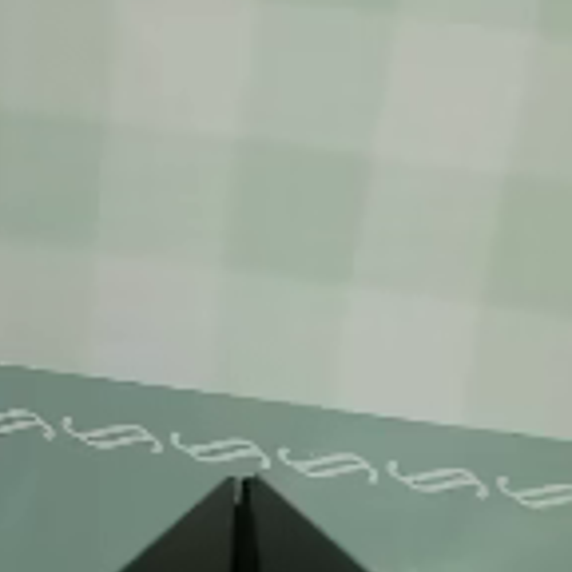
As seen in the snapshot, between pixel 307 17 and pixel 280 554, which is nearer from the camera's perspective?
pixel 280 554

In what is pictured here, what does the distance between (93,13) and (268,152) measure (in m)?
0.069

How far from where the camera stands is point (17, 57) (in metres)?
0.285

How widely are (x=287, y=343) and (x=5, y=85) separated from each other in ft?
0.406

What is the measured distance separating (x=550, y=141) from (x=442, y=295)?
0.059m

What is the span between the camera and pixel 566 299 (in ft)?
0.994

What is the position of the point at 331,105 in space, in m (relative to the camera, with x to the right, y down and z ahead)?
(0.014, -0.057, 0.290)

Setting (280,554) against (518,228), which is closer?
(280,554)

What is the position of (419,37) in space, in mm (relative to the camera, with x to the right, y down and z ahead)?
(41, -76, 286)

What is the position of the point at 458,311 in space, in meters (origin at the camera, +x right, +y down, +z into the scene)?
(0.057, 0.009, 0.305)

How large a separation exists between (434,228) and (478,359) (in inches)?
1.85

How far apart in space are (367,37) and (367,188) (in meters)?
0.046

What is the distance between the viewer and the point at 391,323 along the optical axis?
0.998 ft

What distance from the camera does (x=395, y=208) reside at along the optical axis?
0.298 metres

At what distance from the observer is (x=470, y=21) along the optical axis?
0.938 feet

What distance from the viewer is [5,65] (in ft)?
0.937

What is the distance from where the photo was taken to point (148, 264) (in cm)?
30.2

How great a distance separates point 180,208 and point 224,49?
0.052 m

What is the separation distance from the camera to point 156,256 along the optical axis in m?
0.301

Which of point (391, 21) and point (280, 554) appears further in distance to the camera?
point (391, 21)

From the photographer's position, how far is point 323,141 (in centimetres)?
29.2
